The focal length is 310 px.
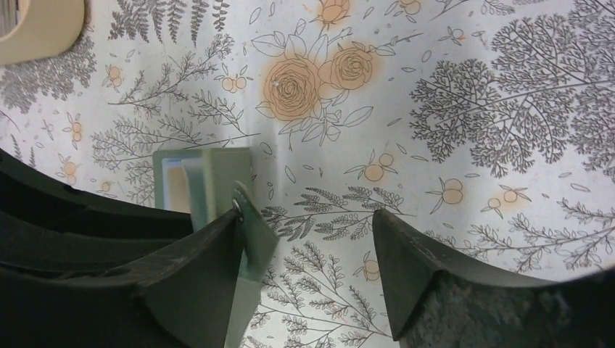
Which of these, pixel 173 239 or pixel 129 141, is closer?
pixel 173 239

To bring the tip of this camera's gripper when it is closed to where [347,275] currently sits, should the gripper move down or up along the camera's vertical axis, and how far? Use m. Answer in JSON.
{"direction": "down", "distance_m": 0.045}

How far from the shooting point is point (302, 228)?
0.695 feet

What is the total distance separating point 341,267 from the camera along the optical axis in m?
0.205

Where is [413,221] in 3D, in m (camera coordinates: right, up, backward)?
(0.063, -0.027, -0.191)

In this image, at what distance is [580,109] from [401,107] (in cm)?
9.1

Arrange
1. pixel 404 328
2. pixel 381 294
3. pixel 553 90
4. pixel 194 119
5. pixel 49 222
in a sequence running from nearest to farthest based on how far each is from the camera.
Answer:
pixel 404 328 < pixel 49 222 < pixel 553 90 < pixel 381 294 < pixel 194 119

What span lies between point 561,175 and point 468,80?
7.1 cm

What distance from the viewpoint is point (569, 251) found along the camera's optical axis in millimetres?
168

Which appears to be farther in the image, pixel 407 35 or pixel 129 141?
pixel 129 141

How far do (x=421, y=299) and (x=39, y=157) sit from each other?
1.121 ft

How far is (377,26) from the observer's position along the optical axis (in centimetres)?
19.0

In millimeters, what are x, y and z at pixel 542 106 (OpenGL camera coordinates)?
(126, 39, -168)

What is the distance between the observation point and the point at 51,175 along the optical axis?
0.277 meters

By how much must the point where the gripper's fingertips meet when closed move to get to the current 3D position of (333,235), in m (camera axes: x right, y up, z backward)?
(0.016, -0.020, -0.056)

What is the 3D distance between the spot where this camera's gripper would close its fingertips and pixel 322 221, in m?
0.060

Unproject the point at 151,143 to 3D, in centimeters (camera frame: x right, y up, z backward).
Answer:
(-12.4, 2.7, -24.4)

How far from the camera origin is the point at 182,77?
232 mm

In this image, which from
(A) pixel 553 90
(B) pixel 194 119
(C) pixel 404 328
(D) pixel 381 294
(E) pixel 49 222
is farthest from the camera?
(B) pixel 194 119

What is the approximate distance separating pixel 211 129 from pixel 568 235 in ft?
0.753

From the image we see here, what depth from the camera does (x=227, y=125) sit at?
22.4cm

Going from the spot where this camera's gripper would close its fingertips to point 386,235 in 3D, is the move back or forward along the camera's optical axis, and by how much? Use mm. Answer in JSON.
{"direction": "back", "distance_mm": 24}

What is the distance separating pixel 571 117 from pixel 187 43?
0.810ft

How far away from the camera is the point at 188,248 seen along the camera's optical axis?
94mm

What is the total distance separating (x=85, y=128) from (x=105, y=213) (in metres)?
0.155

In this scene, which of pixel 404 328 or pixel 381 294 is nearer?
pixel 404 328

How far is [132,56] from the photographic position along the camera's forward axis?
244 millimetres
